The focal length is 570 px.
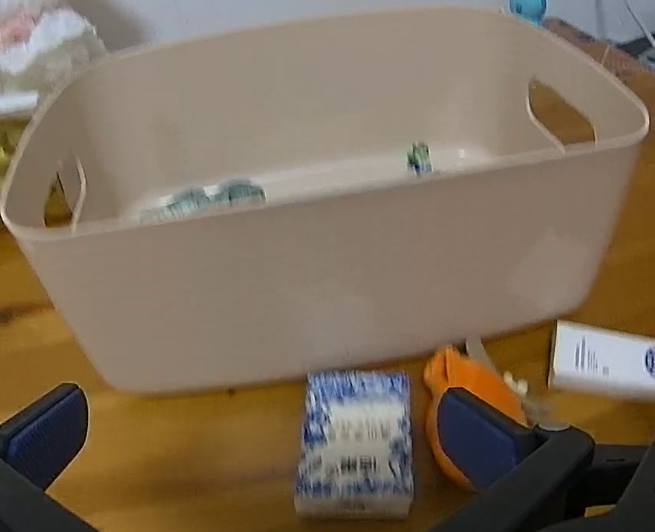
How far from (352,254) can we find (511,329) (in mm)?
117

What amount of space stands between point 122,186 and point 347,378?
0.221 meters

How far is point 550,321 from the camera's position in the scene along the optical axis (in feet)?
0.999

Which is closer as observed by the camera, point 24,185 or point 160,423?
point 24,185

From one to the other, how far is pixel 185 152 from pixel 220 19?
0.907ft

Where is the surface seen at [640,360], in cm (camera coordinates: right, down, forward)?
(16.2, 4.8, 26.0)

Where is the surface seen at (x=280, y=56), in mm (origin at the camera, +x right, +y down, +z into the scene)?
(-30, -141, 365)

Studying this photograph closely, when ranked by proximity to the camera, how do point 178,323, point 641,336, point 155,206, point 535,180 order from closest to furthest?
1. point 535,180
2. point 178,323
3. point 641,336
4. point 155,206

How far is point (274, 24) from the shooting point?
0.352 metres

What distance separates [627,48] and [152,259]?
0.780m

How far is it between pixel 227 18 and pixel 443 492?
541mm

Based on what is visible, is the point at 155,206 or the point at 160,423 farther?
the point at 155,206

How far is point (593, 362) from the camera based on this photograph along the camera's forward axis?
10.33 inches

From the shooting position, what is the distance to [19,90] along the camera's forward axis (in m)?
0.428

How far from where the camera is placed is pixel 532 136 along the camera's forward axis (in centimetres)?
35.5

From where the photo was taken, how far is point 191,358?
25.4 cm

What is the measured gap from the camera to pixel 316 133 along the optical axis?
15.92 inches

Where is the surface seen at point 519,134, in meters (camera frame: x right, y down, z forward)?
(0.133, -0.089, 0.369)

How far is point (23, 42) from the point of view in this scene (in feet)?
1.378

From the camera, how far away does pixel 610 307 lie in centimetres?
30.8

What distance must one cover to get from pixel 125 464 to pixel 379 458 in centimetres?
12.3

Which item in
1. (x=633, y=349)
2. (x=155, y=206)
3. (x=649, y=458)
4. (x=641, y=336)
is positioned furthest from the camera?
(x=155, y=206)

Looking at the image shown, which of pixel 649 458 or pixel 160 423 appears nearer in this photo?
pixel 649 458
